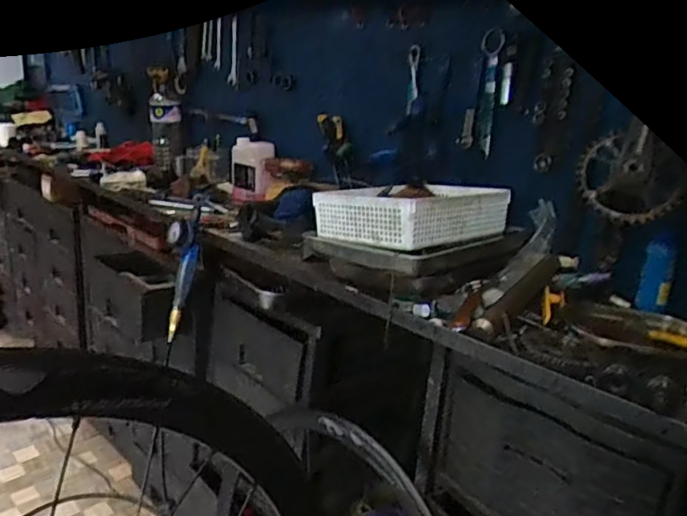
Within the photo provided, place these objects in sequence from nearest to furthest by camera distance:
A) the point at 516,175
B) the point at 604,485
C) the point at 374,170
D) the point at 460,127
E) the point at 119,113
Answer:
1. the point at 604,485
2. the point at 516,175
3. the point at 460,127
4. the point at 374,170
5. the point at 119,113

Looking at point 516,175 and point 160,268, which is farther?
point 160,268

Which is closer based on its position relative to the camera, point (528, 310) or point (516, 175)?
point (528, 310)

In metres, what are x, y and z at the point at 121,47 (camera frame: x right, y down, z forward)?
(-0.856, -0.809, 2.186)

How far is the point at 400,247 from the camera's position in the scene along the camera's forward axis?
3.074 feet

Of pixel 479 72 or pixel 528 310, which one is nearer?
pixel 528 310

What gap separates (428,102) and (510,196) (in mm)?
317

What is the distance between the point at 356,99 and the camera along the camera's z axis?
144.9cm

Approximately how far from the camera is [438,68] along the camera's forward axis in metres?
1.272

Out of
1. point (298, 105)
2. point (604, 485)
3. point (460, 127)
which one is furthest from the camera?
point (298, 105)

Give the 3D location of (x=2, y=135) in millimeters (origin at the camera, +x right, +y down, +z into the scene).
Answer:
(-1361, -490, 2262)

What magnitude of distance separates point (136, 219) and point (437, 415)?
1.044 m

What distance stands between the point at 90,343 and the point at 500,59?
4.999 ft

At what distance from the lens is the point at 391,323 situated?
0.925m

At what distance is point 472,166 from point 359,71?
426mm

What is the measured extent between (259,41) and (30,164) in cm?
102.8

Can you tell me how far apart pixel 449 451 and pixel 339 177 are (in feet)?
2.677

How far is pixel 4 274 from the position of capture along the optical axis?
8.287 ft

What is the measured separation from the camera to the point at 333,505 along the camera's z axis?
4.125 feet

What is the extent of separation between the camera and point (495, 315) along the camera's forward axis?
0.860 metres

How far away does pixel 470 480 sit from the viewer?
86.1 cm

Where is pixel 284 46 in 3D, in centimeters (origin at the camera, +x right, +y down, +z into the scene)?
(-16.8, -60.4, 162.0)

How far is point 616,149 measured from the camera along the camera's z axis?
0.829 meters
